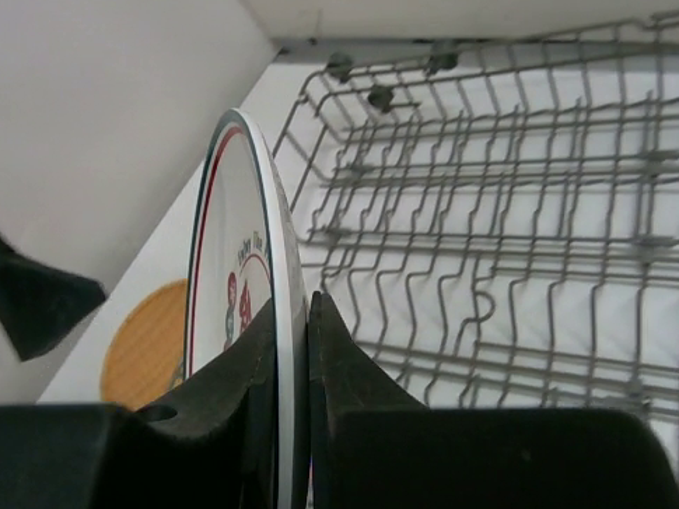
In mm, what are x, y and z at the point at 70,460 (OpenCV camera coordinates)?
(-15, 12, 31)

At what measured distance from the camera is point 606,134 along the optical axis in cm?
49.8

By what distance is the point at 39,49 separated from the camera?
1.992 feet

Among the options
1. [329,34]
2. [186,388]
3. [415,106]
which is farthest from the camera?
[329,34]

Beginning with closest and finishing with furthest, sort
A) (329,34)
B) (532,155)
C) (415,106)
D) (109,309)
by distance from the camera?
(532,155) → (415,106) → (109,309) → (329,34)

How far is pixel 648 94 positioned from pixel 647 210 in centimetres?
12.0

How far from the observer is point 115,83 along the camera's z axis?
68.4 centimetres

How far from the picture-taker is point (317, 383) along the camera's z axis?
3.47 inches

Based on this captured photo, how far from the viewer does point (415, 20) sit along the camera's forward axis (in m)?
0.664

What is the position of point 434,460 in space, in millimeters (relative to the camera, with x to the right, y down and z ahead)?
(5, 12, 32)

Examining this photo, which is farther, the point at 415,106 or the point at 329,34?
the point at 329,34

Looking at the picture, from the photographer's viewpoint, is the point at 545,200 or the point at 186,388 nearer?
the point at 186,388

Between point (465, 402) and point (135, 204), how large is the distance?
0.519 m

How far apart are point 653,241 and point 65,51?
0.639 meters

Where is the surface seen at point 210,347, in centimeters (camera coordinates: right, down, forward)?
(-5.4, 3.9, 23.1)

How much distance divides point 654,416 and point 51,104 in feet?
2.197

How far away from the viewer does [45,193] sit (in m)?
0.650

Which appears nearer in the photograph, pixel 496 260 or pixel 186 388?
pixel 186 388

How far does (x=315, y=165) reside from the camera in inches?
26.01

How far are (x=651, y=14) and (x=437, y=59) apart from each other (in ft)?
0.650

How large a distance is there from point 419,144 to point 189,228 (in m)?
0.312

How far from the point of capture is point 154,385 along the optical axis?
581mm

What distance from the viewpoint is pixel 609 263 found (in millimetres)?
441
